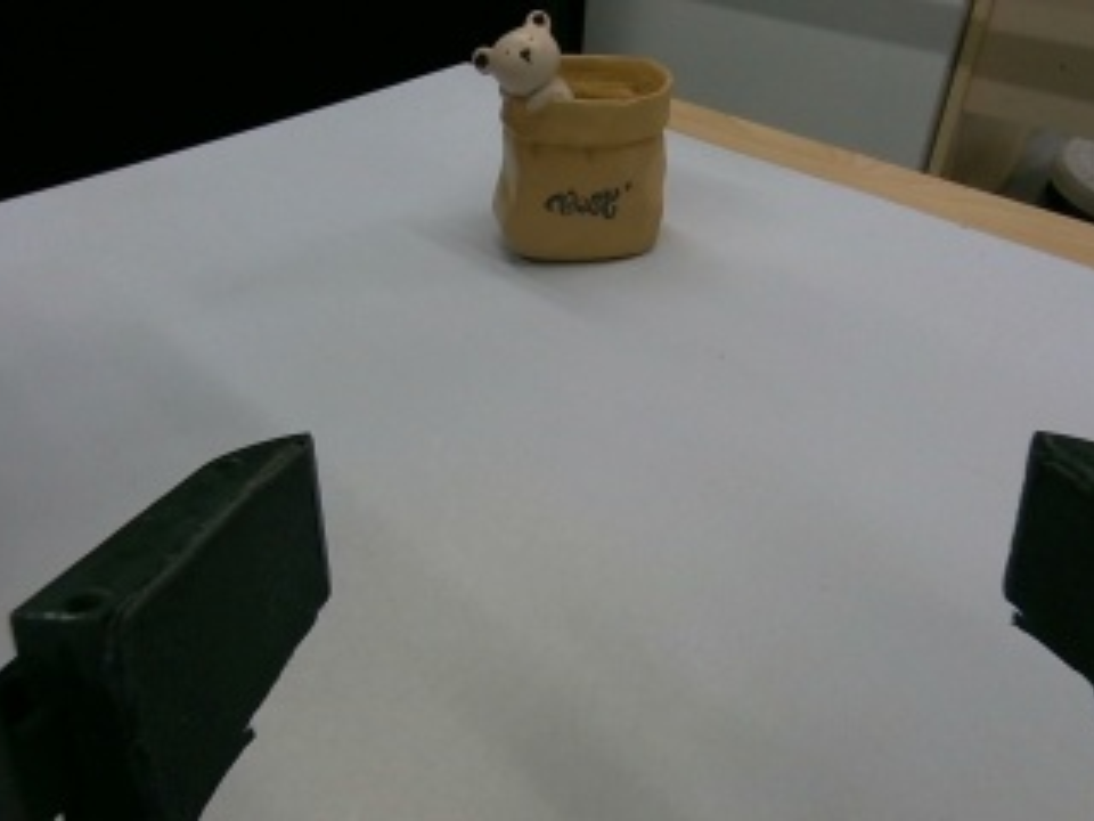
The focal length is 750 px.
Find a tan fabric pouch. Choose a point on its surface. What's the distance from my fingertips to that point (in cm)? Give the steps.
Where the fingertips would meet: pixel (659, 453), depth ≈ 11.2 cm
Tan fabric pouch: pixel (582, 159), depth ≈ 31.9 cm
Forward = object depth − fingertip depth = 31.9 − 11.2 = 20.7 cm
Right of the fingertips ≈ -1.6 cm
Down from the fingertips ≈ -11.4 cm
Total distance = √(forward² + right² + down²) = √(20.7² + (-1.6)² + (-11.4)²) = 23.7 cm
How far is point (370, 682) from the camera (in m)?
0.195
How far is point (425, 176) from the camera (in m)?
0.432
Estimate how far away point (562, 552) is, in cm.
22.7
